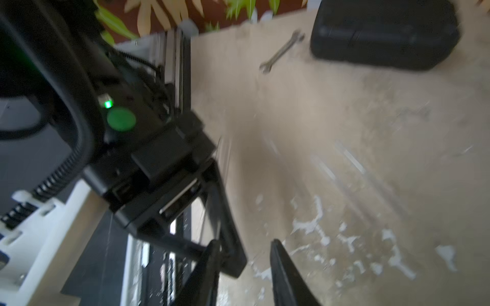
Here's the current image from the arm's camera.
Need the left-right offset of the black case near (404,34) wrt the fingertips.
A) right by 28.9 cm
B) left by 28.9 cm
A)
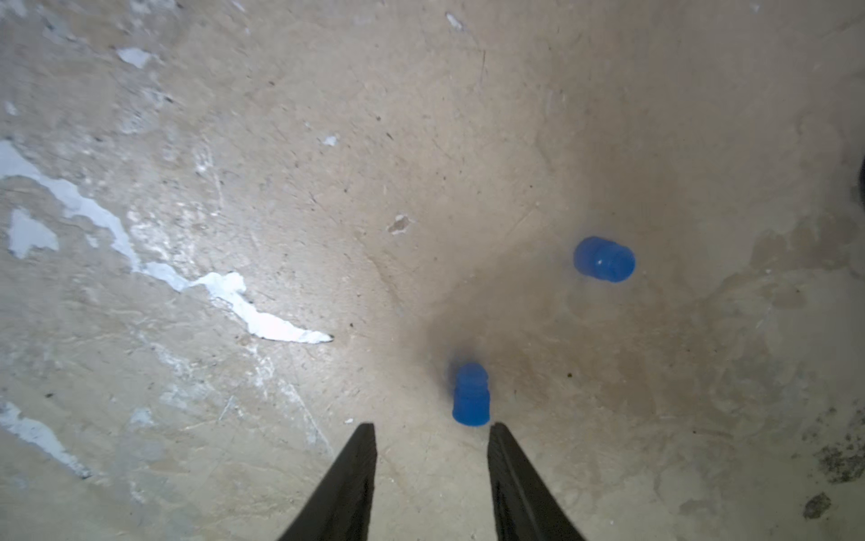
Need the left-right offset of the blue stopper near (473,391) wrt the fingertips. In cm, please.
right by 1.7 cm
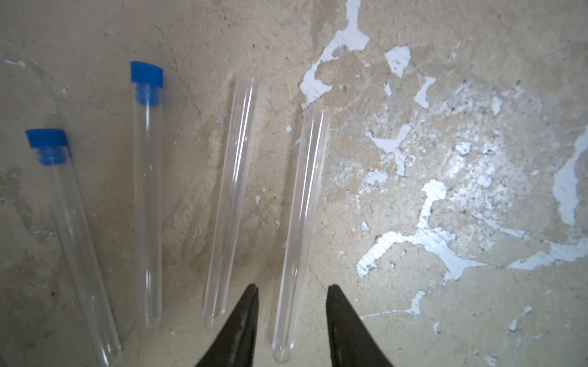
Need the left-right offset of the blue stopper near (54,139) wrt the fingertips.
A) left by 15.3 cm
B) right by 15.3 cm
A)
